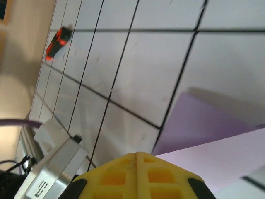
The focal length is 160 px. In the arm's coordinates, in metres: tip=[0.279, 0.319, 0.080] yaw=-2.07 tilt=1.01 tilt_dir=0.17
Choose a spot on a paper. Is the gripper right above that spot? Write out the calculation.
Paper: at (207, 129)
Where the gripper would land: (191, 155)
Offset right in the image ≈ 0.016 m
Offset up in the image ≈ 0.020 m
Image right, in the arm's axes = (cos(yaw), sin(yaw)) = (cos(-2.07), sin(-2.07)) = (-0.479, -0.878)
Image up, in the arm's axes = (-sin(yaw), cos(yaw)) = (0.878, -0.479)
Move = offset right * image right + offset up * image up = 0.016 * (-0.479, -0.878) + 0.020 * (0.878, -0.479) = (0.010, -0.024) m
New position = tip + move = (0.279, 0.319) + (0.010, -0.024) = (0.289, 0.295) m
Length of the move = sqrt(0.010^2 + (-0.024)^2) = 0.026 m
Lined up (within 0.02 m)? 0.026 >= 0.02, so no
